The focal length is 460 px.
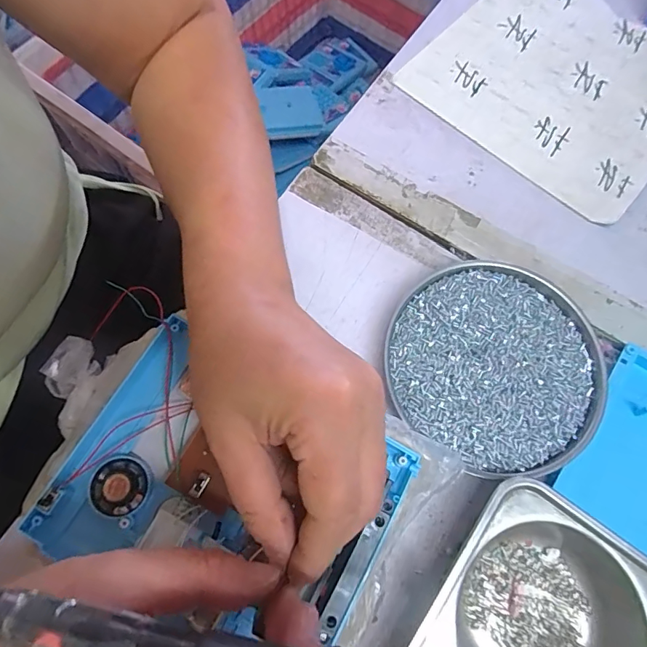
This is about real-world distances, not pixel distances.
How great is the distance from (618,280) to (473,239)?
105 mm

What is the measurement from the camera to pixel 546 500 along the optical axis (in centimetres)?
24.7

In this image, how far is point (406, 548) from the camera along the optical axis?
0.892ft

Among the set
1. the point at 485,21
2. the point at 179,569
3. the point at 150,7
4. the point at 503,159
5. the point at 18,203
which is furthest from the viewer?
the point at 485,21

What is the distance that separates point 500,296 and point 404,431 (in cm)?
11.8

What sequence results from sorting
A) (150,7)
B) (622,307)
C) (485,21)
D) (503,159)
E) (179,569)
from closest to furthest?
(179,569)
(150,7)
(622,307)
(503,159)
(485,21)

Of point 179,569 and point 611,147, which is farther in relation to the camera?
point 611,147

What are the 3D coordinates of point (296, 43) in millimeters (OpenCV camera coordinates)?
(-72, -734, 1199)

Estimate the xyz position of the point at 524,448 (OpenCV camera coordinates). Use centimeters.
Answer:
(12.1, 7.5, 27.5)

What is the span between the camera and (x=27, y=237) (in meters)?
0.237

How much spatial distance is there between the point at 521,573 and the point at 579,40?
43.2 cm

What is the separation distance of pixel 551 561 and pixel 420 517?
0.254 ft

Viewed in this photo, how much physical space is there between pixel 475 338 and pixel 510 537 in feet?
0.399

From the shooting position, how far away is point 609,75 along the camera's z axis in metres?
0.388

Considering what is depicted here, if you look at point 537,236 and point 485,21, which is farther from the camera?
point 485,21

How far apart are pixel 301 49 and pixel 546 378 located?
46.71 inches

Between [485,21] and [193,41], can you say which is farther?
[485,21]

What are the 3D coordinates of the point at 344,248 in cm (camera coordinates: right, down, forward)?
(1.6, -5.5, 33.7)

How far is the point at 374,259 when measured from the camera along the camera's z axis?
1.094 feet

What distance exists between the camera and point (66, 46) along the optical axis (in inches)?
10.40

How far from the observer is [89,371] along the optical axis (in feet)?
0.903

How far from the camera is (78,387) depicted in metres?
0.265

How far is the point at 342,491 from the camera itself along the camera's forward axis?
16.7 centimetres
